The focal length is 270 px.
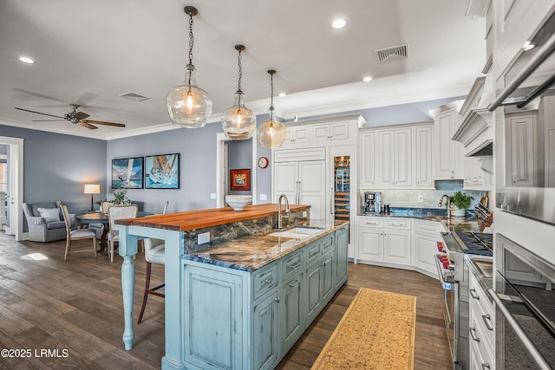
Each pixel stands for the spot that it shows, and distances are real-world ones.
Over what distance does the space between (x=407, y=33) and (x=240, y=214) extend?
2.34m

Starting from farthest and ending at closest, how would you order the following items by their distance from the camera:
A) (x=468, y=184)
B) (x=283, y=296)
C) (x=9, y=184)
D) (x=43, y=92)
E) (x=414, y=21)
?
(x=9, y=184) → (x=43, y=92) → (x=468, y=184) → (x=414, y=21) → (x=283, y=296)

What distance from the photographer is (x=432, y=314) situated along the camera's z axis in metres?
2.86

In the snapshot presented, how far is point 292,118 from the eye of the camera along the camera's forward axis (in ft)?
18.9

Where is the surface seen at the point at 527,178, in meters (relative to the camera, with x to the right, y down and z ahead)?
(0.77, -0.02, 0.85)

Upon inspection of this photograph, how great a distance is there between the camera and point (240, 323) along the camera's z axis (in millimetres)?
1658

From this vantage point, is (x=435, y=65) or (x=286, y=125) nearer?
(x=435, y=65)

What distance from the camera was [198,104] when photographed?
241 centimetres

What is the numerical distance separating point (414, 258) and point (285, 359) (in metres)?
2.95

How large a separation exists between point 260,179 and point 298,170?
925 mm

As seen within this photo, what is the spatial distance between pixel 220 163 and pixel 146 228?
4.09 metres

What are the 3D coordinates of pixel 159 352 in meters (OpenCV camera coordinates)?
(-0.96, 1.35, 2.22)

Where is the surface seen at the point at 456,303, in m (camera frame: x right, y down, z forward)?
(1.20, 0.80, 1.84)

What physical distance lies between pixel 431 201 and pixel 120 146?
312 inches

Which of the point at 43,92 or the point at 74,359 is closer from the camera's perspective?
the point at 74,359

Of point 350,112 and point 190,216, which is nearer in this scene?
point 190,216

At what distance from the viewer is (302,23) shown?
247 centimetres

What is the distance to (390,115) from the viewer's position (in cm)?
484

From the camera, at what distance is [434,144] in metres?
4.19

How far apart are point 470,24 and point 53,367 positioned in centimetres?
442

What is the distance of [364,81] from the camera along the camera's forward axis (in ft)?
12.6

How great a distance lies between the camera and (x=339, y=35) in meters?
2.67

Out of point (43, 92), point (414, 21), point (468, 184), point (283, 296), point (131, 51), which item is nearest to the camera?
point (283, 296)
